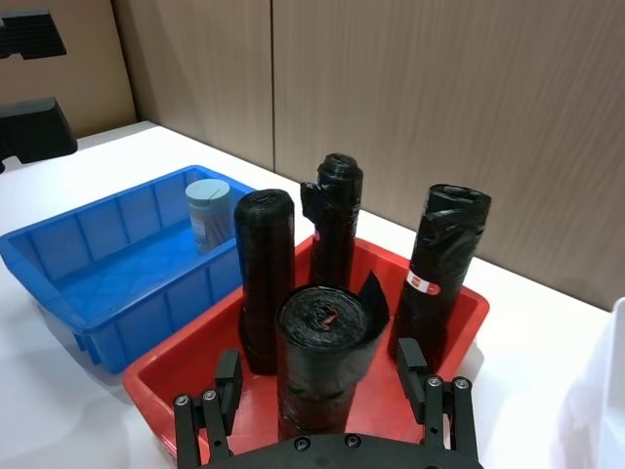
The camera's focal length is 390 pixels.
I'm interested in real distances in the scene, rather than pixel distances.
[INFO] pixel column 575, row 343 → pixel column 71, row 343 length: 0.492 m
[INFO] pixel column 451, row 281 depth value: 0.296 m
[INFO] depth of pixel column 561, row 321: 0.408 m
